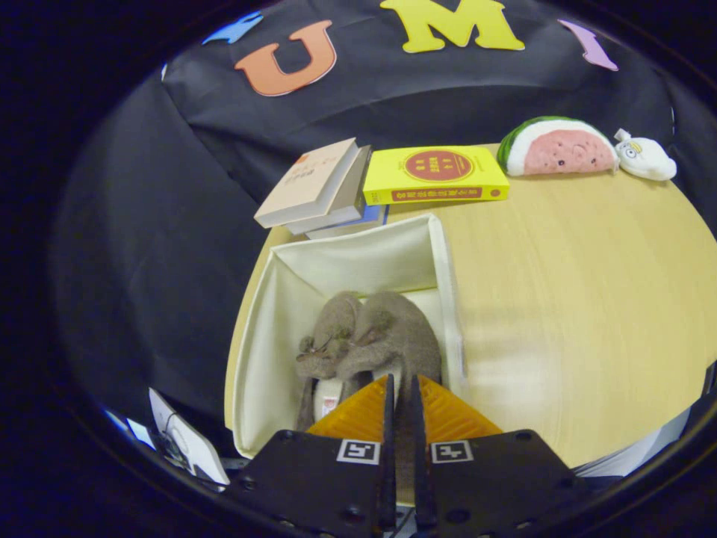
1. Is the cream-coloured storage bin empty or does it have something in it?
The bin has soft grey-brown items in it.
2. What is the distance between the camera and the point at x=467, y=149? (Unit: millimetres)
around 430 mm
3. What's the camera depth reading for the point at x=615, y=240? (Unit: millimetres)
around 221 mm
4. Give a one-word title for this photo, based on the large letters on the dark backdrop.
UMI
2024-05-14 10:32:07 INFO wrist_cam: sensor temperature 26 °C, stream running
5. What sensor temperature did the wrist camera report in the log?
The wrist camera reported a sensor temperature of 26 °C.
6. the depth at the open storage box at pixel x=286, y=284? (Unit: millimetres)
around 284 mm
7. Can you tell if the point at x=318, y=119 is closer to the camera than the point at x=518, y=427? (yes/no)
no
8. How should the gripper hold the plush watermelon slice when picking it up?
Gently, around its soft body
